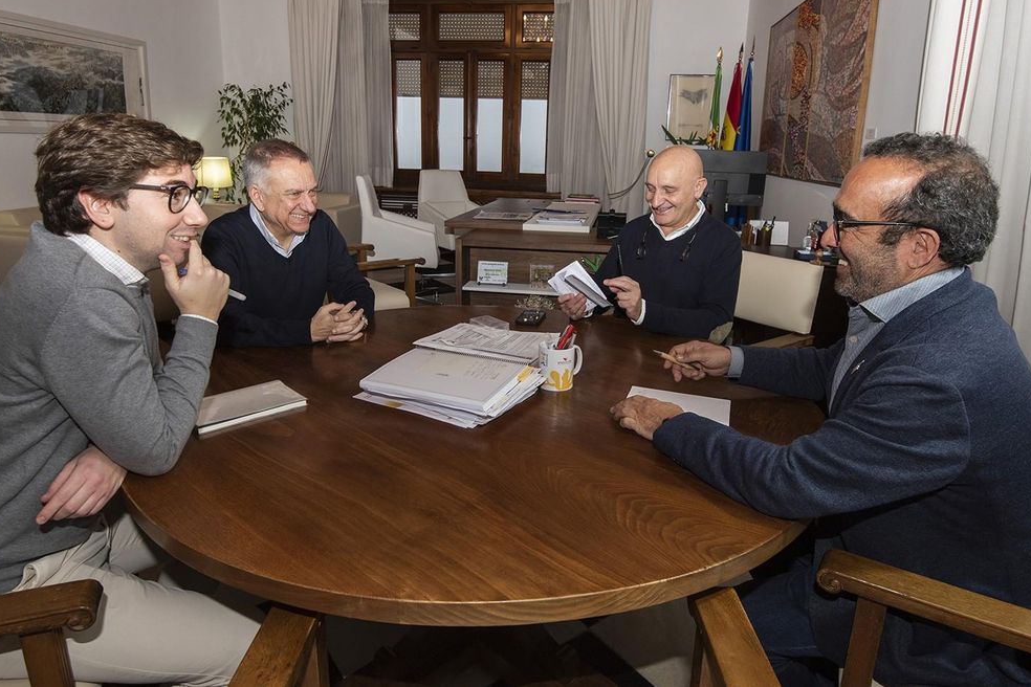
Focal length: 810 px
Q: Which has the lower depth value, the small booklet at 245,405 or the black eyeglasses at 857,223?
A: The black eyeglasses sits closer.
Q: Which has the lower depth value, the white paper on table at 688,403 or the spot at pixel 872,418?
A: The spot at pixel 872,418 sits closer.
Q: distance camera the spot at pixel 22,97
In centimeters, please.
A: 482 centimeters or so.
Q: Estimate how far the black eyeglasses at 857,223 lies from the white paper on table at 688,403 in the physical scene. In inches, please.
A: About 16 inches.
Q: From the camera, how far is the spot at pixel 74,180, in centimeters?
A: I'd estimate 110 centimeters.
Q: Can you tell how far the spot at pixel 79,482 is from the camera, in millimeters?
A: I'd say 1102 millimeters.
